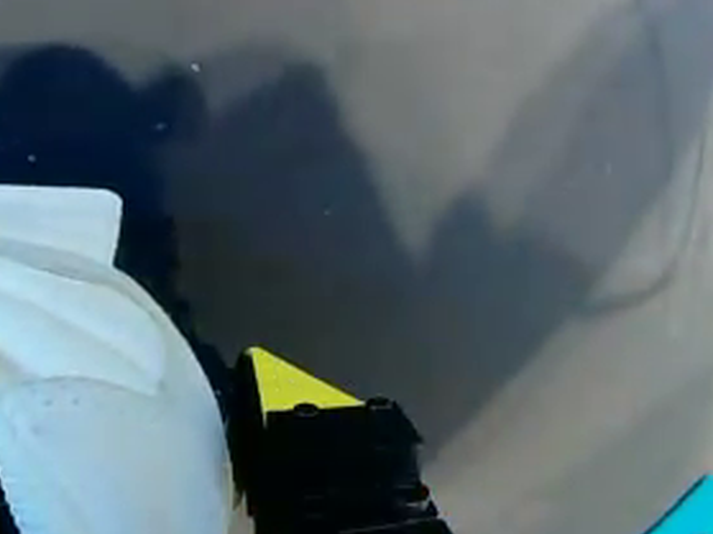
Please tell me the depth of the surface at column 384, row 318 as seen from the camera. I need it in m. 0.198
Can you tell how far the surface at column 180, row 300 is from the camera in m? 0.162
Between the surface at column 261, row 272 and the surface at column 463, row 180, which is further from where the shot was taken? surface at column 463, row 180
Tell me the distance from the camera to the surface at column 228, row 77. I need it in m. 0.157
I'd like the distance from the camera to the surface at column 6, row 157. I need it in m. 0.130
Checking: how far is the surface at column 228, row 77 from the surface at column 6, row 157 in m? 0.073
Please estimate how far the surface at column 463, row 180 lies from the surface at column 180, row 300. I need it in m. 0.113
